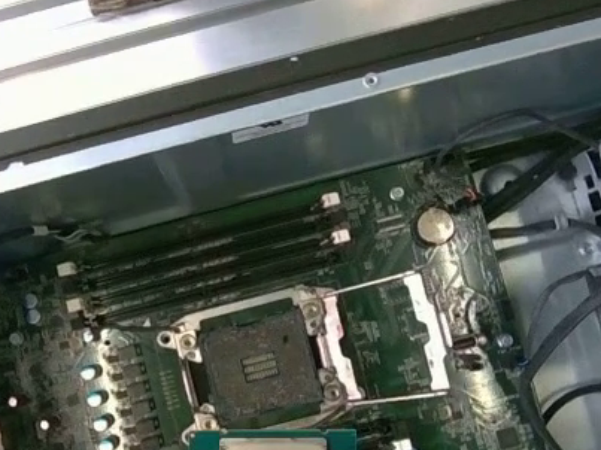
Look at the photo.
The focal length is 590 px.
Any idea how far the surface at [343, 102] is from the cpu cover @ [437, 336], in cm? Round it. 18 centimeters
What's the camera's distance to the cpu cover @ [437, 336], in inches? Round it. 13 inches
